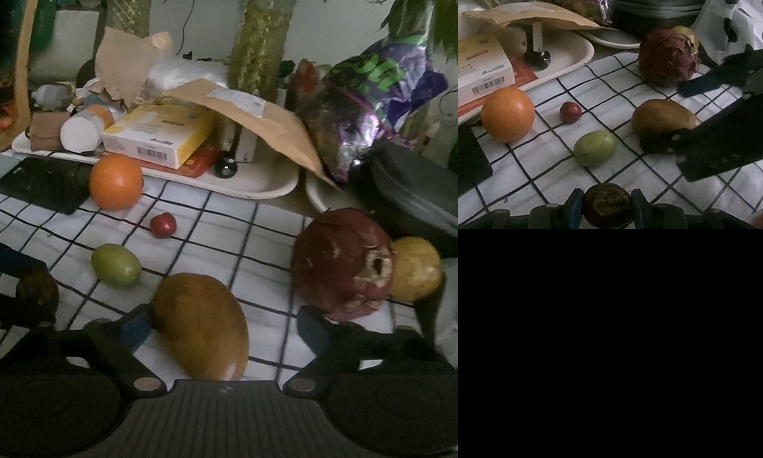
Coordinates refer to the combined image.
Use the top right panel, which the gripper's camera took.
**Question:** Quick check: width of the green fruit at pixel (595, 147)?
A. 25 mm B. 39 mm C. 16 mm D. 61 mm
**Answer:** B. 39 mm

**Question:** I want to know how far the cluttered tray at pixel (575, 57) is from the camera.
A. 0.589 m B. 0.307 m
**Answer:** B. 0.307 m

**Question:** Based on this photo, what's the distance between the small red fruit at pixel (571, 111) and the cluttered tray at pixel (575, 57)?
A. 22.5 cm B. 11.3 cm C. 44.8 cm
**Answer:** B. 11.3 cm

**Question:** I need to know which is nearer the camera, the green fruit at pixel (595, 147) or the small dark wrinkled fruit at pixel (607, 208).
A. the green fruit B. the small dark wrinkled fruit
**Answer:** B. the small dark wrinkled fruit

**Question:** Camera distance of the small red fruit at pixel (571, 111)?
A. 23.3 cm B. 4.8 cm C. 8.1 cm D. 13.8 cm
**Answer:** A. 23.3 cm

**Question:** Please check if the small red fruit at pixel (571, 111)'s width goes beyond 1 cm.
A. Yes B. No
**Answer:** A. Yes

